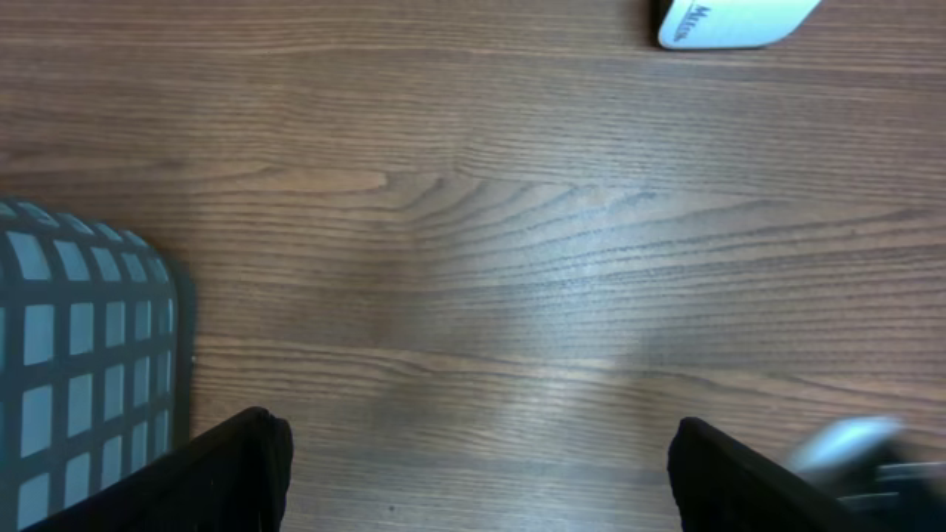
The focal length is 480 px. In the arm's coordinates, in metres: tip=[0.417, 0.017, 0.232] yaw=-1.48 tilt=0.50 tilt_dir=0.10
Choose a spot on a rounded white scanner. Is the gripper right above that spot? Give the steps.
Rounded white scanner: pixel (704, 24)
Going straight down, the gripper lands at: (476, 331)
Gap right in the picture ≈ 0.145 m
Gap up in the picture ≈ 0.198 m
Picture right, in the arm's axes = (cos(yaw), sin(yaw)) = (cos(-1.48), sin(-1.48)) = (0.091, -0.996)
Picture up, in the arm's axes = (-sin(yaw), cos(yaw)) = (0.996, 0.091)
Move = gap right * picture right + gap up * picture up = 0.145 * (0.091, -0.996) + 0.198 * (0.996, 0.091) = (0.210, -0.126) m
Goal = tip + move = (0.417, 0.017) + (0.210, -0.126) = (0.627, -0.109) m
Length of the move = sqrt(0.210^2 + (-0.126)^2) = 0.245 m
Lined up (within 0.02 m)? 0.245 >= 0.02, so no
